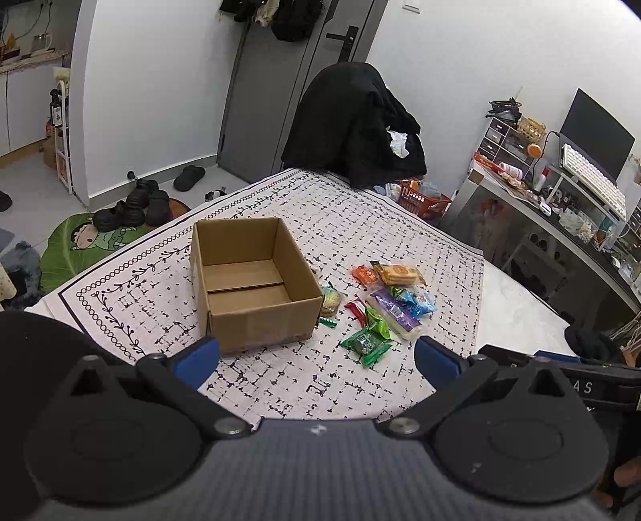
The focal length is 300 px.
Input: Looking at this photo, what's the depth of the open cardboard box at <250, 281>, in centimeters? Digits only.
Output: 49.1
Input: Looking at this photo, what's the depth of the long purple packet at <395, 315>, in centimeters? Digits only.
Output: 48.1
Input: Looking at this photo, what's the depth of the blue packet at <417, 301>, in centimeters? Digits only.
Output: 52.4
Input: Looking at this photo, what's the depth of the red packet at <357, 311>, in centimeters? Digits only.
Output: 48.9
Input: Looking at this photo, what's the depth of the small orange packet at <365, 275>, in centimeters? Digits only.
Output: 55.9
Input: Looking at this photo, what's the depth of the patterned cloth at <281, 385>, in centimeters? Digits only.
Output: 36.9
